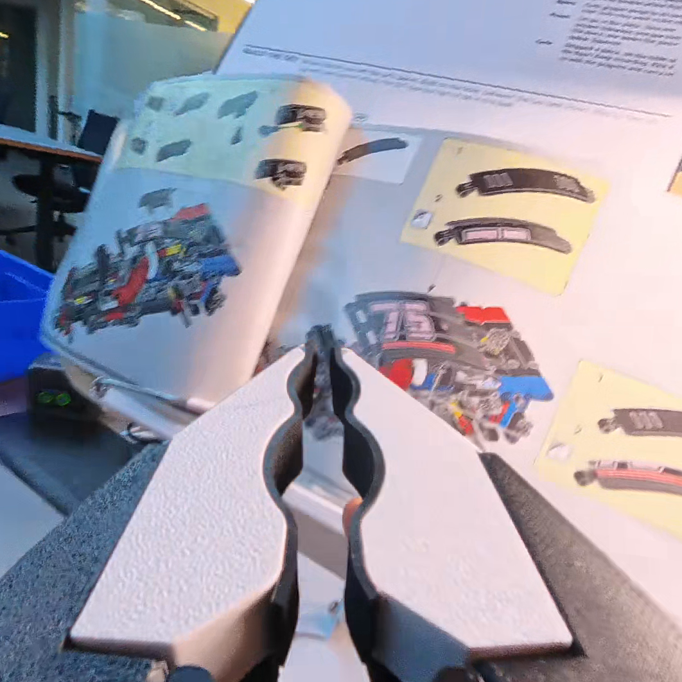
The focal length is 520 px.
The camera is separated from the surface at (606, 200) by 25.4cm.
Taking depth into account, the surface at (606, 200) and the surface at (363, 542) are 23.5cm apart.
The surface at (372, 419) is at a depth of 10.3cm.
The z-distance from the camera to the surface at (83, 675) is 5.5cm.
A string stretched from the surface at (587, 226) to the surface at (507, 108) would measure 8.6cm.
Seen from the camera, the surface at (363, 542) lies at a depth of 7.4cm.
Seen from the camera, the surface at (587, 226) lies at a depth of 25.3cm.
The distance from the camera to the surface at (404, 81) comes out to 32.0cm.
